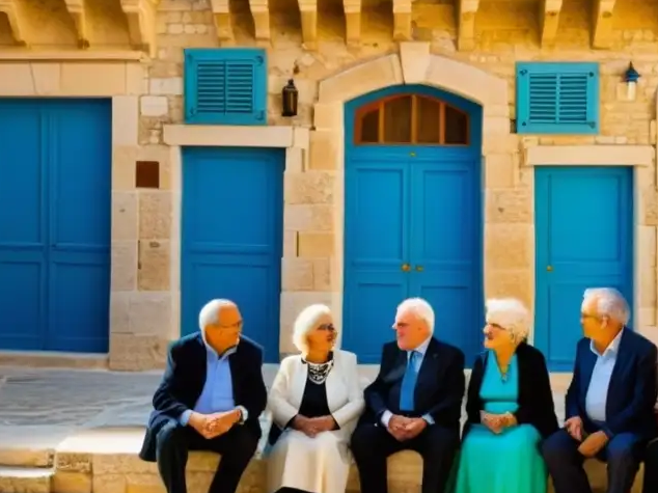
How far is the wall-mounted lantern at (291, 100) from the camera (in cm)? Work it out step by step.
Edges: (290, 78), (290, 117)
Real size ≈ 35.2 cm
Size in the image = 117 − 78 = 39 px
Focal length ≈ 1000 px
Distance from the camera = focal length × real size / size in the image = 1000 × 35.2 / 39 = 902.6 cm
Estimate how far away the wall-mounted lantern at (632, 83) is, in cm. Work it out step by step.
Edges: (631, 61), (631, 100)
Real size ≈ 35.1 cm
Size in the image = 100 − 61 = 39 px
Distance from the camera = focal length × real size / size in the image = 1000 × 35.1 / 39 = 900.0 cm
